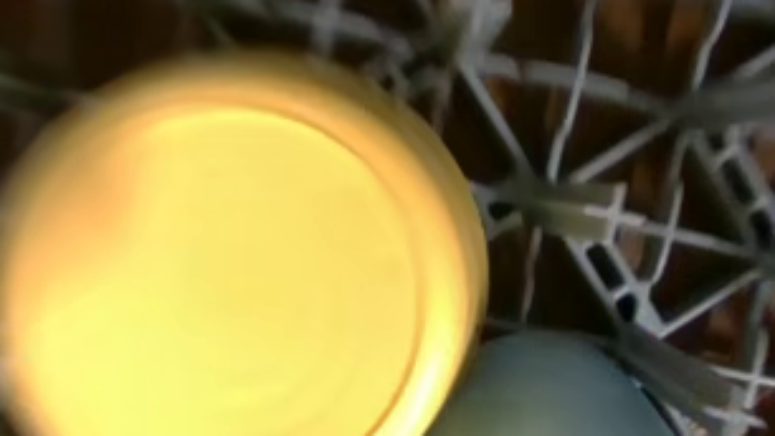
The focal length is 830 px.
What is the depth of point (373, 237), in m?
0.172
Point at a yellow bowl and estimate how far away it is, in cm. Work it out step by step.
Location: (234, 262)
Endpoints: (1, 213), (460, 367)
Size in the image = sqrt((460 - 1)**2 + (367 - 213)**2) = 484 px
Physical size ~ 10.1 cm
Depth = focal length * physical size / size in the image = 830 * 10.1 / 484 = 17.3 cm
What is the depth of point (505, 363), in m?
0.219
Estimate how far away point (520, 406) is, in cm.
19.5
